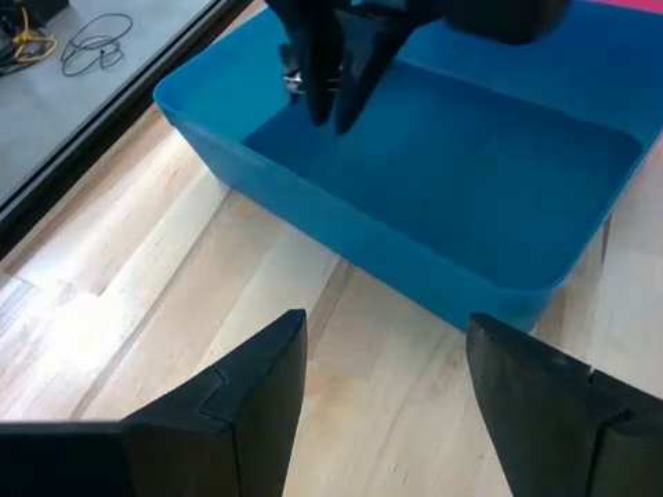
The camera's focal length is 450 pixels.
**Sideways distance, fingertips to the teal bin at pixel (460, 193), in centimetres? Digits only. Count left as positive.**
-5.7

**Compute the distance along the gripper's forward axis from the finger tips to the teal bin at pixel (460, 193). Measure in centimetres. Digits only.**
16.6

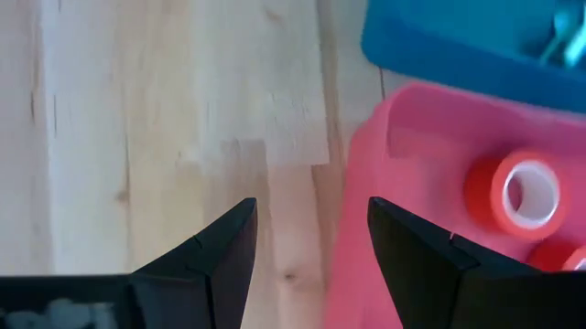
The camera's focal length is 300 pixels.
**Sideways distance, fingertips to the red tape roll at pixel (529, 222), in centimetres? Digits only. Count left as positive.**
-15.0

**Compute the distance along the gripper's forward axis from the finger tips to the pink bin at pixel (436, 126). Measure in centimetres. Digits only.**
10.6

